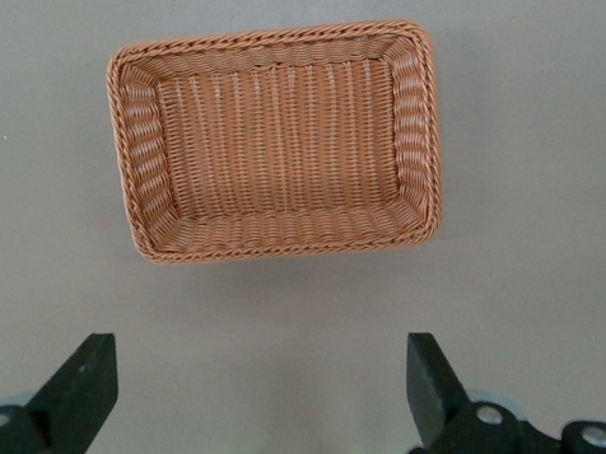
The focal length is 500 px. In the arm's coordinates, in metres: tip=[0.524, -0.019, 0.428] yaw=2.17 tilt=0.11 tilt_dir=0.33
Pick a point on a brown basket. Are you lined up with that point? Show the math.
Brown basket: pixel (280, 140)
Where the gripper would land: (296, 140)
Gap right in the picture: about -0.018 m
Gap up in the picture: about 0.000 m
Picture right, in the arm's axes = (cos(yaw), sin(yaw)) = (cos(2.17), sin(2.17)) = (-0.564, 0.826)
Picture up, in the arm's axes = (-sin(yaw), cos(yaw)) = (-0.826, -0.564)
Move = gap right * picture right + gap up * picture up = -0.018 * (-0.564, 0.826) + 0.000 * (-0.826, -0.564) = (0.010, -0.015) m
Goal = tip + move = (0.524, -0.019) + (0.010, -0.015) = (0.534, -0.034) m
Distance to move = sqrt(0.010^2 + (-0.015)^2) = 0.018 m
Lined up (within 0.02 m)? 0.018 < 0.02, so yes
